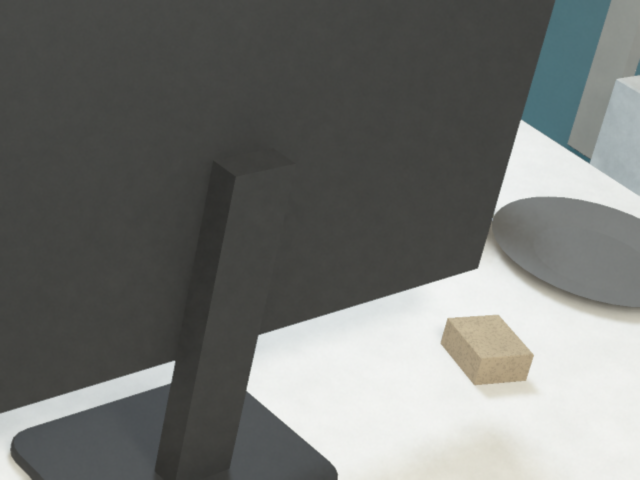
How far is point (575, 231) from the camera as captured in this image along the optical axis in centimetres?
176.0

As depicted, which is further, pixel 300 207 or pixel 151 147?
pixel 300 207

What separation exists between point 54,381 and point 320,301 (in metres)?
0.251

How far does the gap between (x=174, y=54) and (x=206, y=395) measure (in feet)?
0.921

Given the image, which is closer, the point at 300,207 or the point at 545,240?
the point at 300,207

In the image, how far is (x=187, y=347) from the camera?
3.858 feet

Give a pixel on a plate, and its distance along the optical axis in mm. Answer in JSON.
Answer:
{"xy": [574, 246], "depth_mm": 1728}

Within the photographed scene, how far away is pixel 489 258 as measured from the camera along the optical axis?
1674mm

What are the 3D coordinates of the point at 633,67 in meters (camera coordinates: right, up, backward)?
(0.785, 0.432, -4.050)

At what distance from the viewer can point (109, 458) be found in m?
1.241

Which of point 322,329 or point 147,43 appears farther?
point 322,329

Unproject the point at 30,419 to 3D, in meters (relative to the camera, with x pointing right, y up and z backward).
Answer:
(-0.229, -0.142, -1.280)

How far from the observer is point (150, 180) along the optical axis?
1.082m

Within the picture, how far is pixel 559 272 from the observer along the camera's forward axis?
1.670 meters

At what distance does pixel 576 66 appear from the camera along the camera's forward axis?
4.738 metres

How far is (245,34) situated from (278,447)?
0.377m

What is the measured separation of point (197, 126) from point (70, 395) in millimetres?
332

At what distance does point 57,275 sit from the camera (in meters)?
1.067
